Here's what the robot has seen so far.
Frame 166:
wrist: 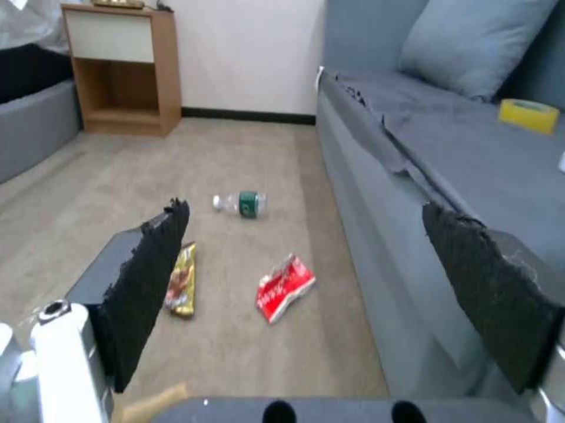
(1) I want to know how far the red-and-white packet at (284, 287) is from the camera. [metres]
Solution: About 0.703 metres.
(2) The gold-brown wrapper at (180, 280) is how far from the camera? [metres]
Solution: About 0.711 metres.
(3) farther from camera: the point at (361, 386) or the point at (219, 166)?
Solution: The point at (219, 166).
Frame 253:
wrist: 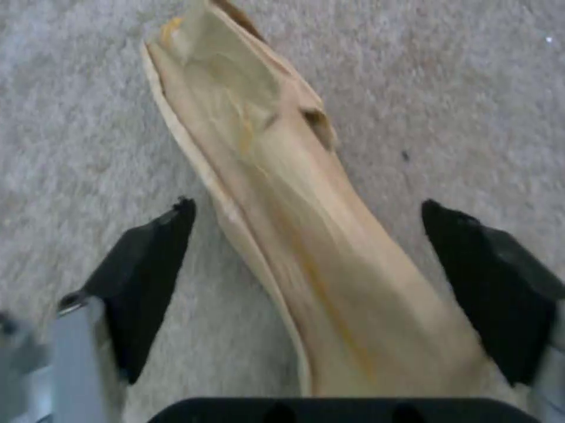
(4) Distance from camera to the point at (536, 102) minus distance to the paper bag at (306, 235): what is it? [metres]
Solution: About 0.052 metres.
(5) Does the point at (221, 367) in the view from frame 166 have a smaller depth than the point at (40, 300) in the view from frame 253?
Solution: No.
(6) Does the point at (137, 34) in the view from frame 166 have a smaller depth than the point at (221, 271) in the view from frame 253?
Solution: No.
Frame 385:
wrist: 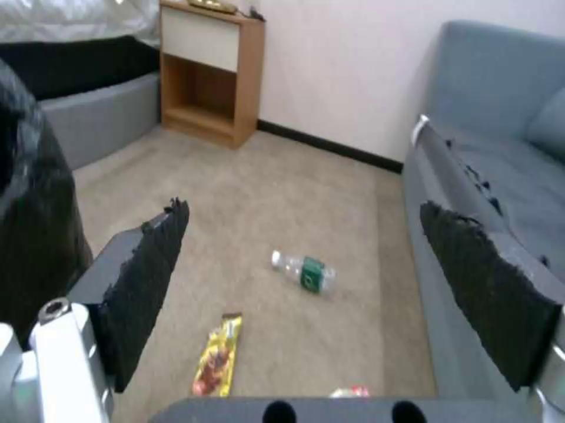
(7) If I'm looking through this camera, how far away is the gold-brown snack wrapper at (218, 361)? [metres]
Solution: About 0.578 metres.
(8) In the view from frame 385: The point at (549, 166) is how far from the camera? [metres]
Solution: About 0.848 metres.
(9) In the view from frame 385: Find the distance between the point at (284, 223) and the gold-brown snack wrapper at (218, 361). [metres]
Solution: About 0.494 metres.
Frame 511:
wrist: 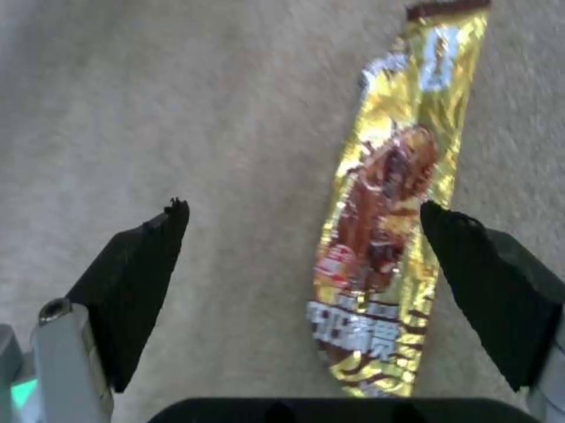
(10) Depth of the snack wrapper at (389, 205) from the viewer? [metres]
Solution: About 0.181 metres.
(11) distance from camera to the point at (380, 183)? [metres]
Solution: About 0.186 metres.
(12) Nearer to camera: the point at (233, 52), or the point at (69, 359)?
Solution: The point at (69, 359).
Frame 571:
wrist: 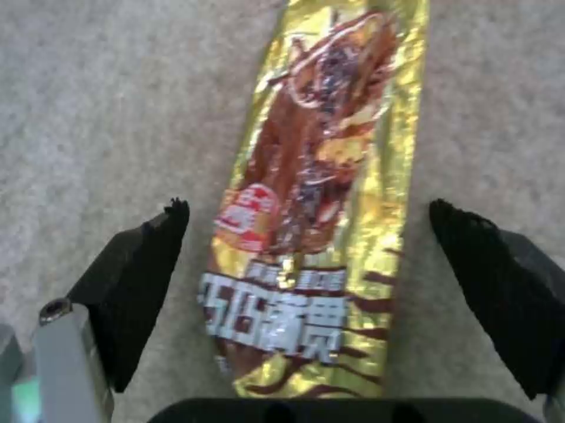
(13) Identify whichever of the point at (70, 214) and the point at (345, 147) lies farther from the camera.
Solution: The point at (70, 214).
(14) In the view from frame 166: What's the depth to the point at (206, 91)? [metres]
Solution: About 1.731 metres.
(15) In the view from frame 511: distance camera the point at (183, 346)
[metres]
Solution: About 0.206 metres.
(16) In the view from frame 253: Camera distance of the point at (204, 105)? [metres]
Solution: About 0.123 metres.
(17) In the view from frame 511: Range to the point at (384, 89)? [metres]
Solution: About 0.198 metres.
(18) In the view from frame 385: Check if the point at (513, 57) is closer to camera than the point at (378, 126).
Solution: Yes.
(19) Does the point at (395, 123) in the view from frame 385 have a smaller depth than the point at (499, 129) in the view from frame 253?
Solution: No.
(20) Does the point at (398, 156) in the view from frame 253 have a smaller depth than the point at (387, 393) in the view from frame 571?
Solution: No.
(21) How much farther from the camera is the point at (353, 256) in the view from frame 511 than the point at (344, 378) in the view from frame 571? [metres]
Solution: 0.087 metres.
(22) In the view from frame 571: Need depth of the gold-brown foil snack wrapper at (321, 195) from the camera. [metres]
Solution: About 0.112 metres.
